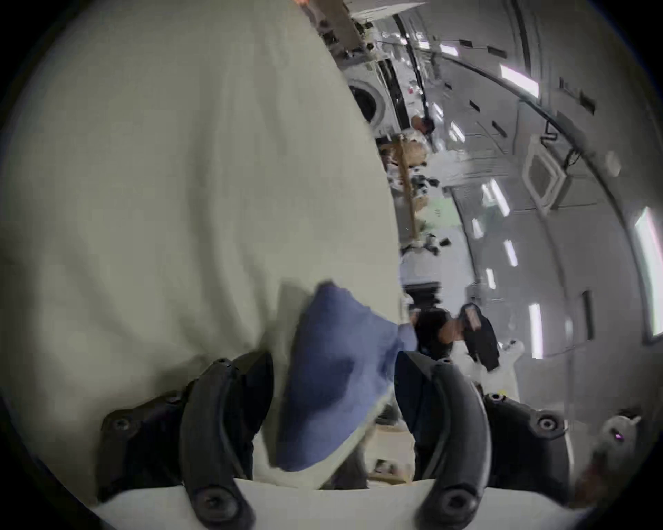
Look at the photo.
The distance between the lens and the surface at x=471, y=174 is 5.4 meters.
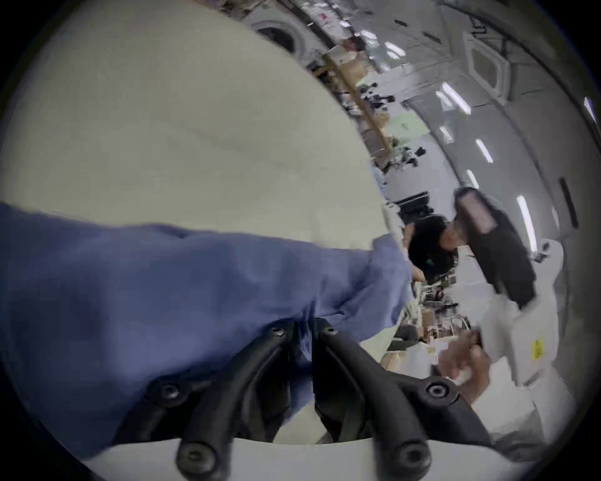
The distance between the lens and the surface at x=445, y=242 is 0.9 meters.
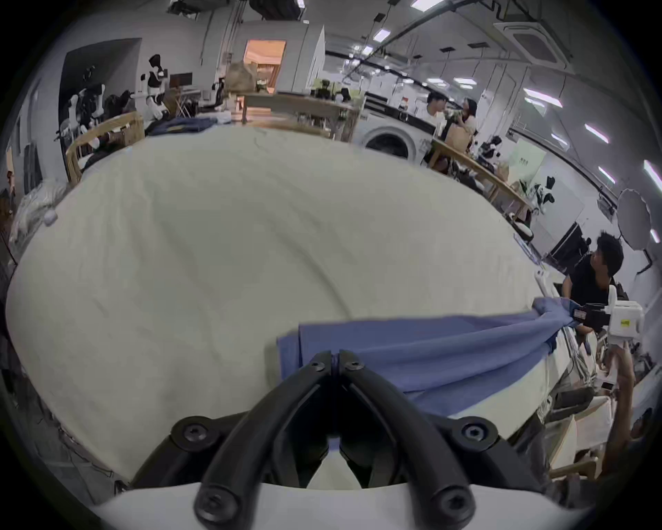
The distance between the lens and the surface at x=198, y=114 is 2.2 meters.
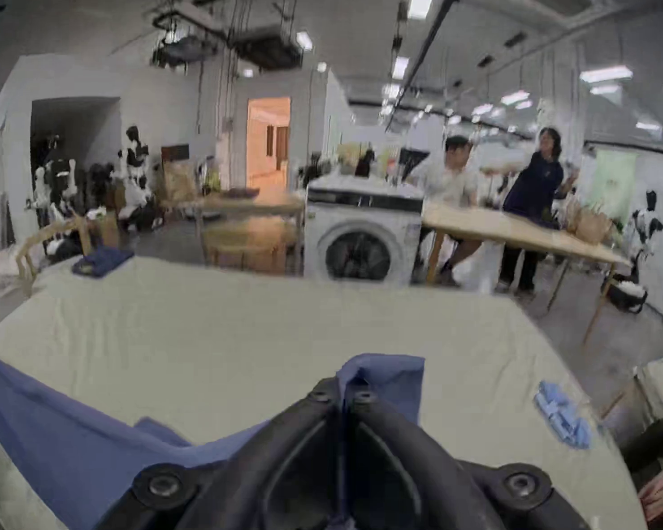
The distance between the lens and the surface at x=305, y=383 is 0.5 meters.
